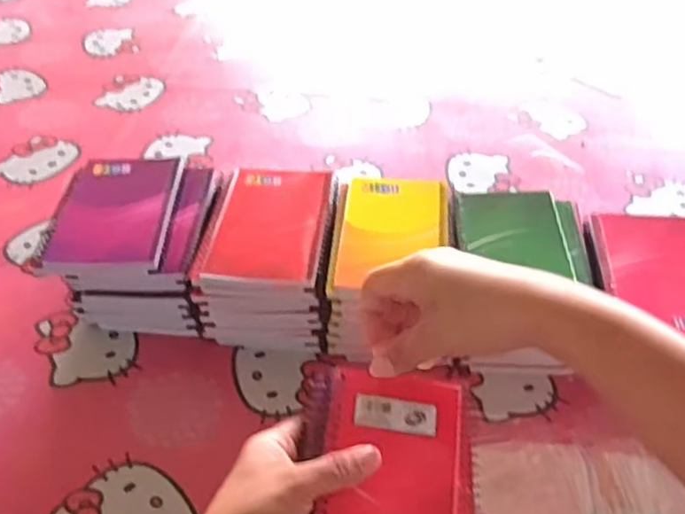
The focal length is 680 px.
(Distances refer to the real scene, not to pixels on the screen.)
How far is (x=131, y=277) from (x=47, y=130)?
13.24 inches

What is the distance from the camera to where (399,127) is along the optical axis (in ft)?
2.501

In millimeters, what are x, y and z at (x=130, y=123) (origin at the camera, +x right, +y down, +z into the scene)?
(-236, -149, 765)

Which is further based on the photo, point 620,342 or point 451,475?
point 451,475

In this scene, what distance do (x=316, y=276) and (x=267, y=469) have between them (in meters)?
0.154

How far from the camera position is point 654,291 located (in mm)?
483

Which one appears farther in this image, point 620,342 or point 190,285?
point 190,285

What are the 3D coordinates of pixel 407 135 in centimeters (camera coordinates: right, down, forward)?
(7.1, -13.4, 74.9)

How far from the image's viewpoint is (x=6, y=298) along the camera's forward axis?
1.857 ft

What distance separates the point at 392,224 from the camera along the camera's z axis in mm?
523

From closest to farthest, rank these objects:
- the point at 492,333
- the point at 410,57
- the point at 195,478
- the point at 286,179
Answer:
the point at 492,333
the point at 195,478
the point at 286,179
the point at 410,57

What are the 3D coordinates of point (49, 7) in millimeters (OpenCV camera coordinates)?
(-421, -358, 991)

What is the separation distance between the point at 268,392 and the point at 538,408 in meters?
0.198

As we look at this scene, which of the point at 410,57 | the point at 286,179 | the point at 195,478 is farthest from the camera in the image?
the point at 410,57

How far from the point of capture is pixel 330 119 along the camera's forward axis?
771mm

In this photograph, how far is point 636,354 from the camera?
0.315 meters

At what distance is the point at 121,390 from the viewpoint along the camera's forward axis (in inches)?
19.78

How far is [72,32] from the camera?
0.932 m

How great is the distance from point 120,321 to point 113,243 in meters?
0.072

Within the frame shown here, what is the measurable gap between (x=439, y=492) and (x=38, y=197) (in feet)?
1.597

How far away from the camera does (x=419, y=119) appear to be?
0.773 m

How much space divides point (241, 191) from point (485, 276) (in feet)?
0.873

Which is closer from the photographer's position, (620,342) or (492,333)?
(620,342)
